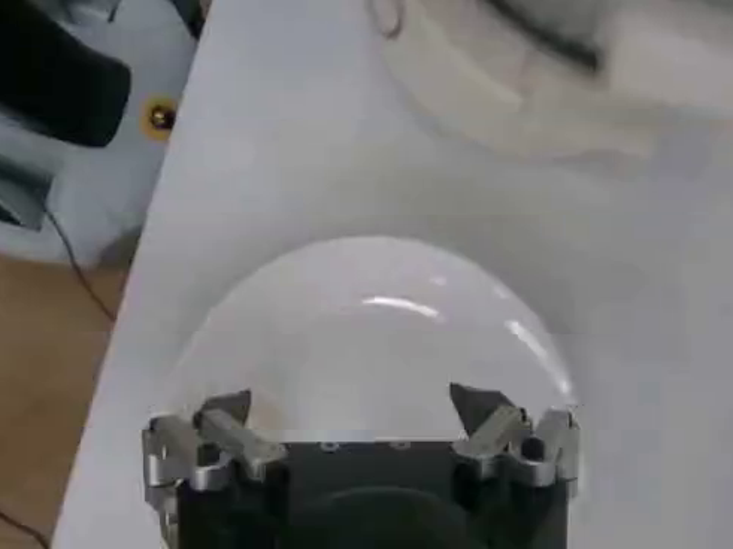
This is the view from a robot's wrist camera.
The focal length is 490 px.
So how far away from us is point (x=662, y=345) in this picture? Answer in cm. Just the number. Answer: 41.8
How far back from the lens is point (x=360, y=296)? Answer in cm. Just the number. Answer: 36.7
please estimate depth for point (x=251, y=522)
Answer in cm. Just the number. Answer: 10.8
So how far is point (x=297, y=181) from point (x=468, y=170)? Answer in cm. Just the number. Answer: 14.0
Between point (x=468, y=170) and point (x=248, y=488), which is at greater depth? Answer: point (x=468, y=170)
Point (x=297, y=181) is how far from the camera? Answer in cm. Just the number. Answer: 38.4
